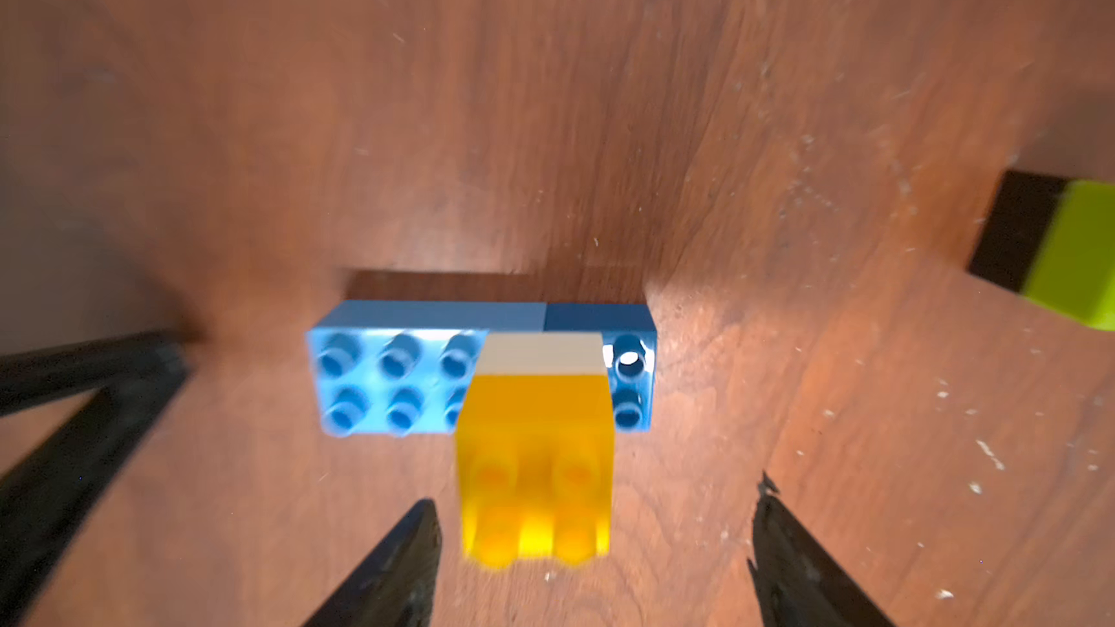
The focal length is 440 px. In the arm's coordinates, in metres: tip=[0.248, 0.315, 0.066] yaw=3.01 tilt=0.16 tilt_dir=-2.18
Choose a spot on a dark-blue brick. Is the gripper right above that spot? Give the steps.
Dark-blue brick: at (632, 384)
Where the gripper would land: (611, 529)
Offset right in the picture: about 0.008 m
Offset up in the picture: about 0.013 m
Picture right, in the arm's axes = (cos(yaw), sin(yaw)) = (cos(3.01), sin(3.01)) = (-0.991, 0.131)
Picture up, in the arm's axes = (-sin(yaw), cos(yaw)) = (-0.131, -0.991)
Move = offset right * picture right + offset up * picture up = 0.008 * (-0.991, 0.131) + 0.013 * (-0.131, -0.991) = (-0.010, -0.012) m
Goal = tip + move = (0.248, 0.315) + (-0.010, -0.012) = (0.238, 0.303) m
Length of the move = sqrt((-0.010)^2 + (-0.012)^2) = 0.016 m
Lined up (within 0.02 m)? 0.016 < 0.02, so yes
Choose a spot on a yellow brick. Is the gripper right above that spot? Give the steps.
Yellow brick: at (539, 434)
Where the gripper would land: (611, 529)
Offset right in the picture: about -0.014 m
Offset up in the picture: about 0.023 m
Picture right, in the arm's axes = (cos(yaw), sin(yaw)) = (cos(3.01), sin(3.01)) = (-0.991, 0.131)
Picture up, in the arm's axes = (-sin(yaw), cos(yaw)) = (-0.131, -0.991)
Move = offset right * picture right + offset up * picture up = -0.014 * (-0.991, 0.131) + 0.023 * (-0.131, -0.991) = (0.011, -0.025) m
Goal = tip + move = (0.248, 0.315) + (0.011, -0.025) = (0.259, 0.290) m
Length of the move = sqrt(0.011^2 + (-0.025)^2) = 0.027 m
Lined up (within 0.02 m)? 0.027 >= 0.02, so no
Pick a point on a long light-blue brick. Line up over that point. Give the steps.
Long light-blue brick: at (396, 381)
Where the gripper would land: (611, 529)
Offset right in the picture: about -0.056 m
Offset up in the picture: about 0.017 m
Picture right, in the arm's axes = (cos(yaw), sin(yaw)) = (cos(3.01), sin(3.01)) = (-0.991, 0.131)
Picture up, in the arm's axes = (-sin(yaw), cos(yaw)) = (-0.131, -0.991)
Move = offset right * picture right + offset up * picture up = -0.056 * (-0.991, 0.131) + 0.017 * (-0.131, -0.991) = (0.053, -0.024) m
Goal = tip + move = (0.248, 0.315) + (0.053, -0.024) = (0.301, 0.291) m
Length of the move = sqrt(0.053^2 + (-0.024)^2) = 0.058 m
Already lined up (within 0.02 m)? 0.058 >= 0.02, so no
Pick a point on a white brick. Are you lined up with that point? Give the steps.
White brick: at (546, 354)
Where the gripper would land: (611, 529)
Offset right in the picture: about -0.015 m
Offset up in the picture: about 0.027 m
Picture right, in the arm's axes = (cos(yaw), sin(yaw)) = (cos(3.01), sin(3.01)) = (-0.991, 0.131)
Picture up, in the arm's axes = (-sin(yaw), cos(yaw)) = (-0.131, -0.991)
Move = offset right * picture right + offset up * picture up = -0.015 * (-0.991, 0.131) + 0.027 * (-0.131, -0.991) = (0.011, -0.029) m
Goal = tip + move = (0.248, 0.315) + (0.011, -0.029) = (0.259, 0.286) m
Length of the move = sqrt(0.011^2 + (-0.029)^2) = 0.031 m
Lined up (within 0.02 m)? 0.031 >= 0.02, so no
